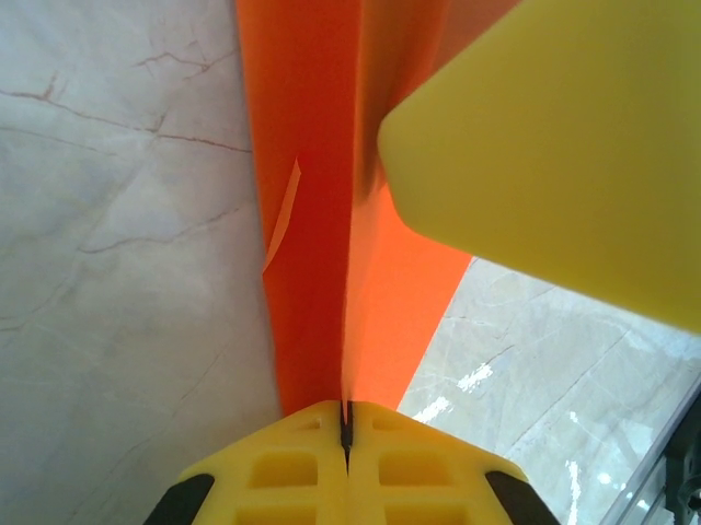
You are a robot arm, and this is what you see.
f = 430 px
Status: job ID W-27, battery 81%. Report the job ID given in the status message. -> The job ID is W-27.
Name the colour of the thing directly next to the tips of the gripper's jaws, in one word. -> Orange
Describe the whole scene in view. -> A yellow gripper with black parts, at the bottom of the view, meets the edge of a folded orange sheet. A large, smooth yellow object fills the upper right, in front of part of the sheet. Behind them is a pale, veined surface that looks like marble, with bright reflections at the lower right.
Depth to the paper @ (311,219), please. -> It's 3.2 inches away.
Would you say the spot at (619,255) or the spot at (68,393) is farther from the camera? -> My answer is the spot at (68,393).
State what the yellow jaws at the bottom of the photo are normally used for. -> Gripping and holding objects
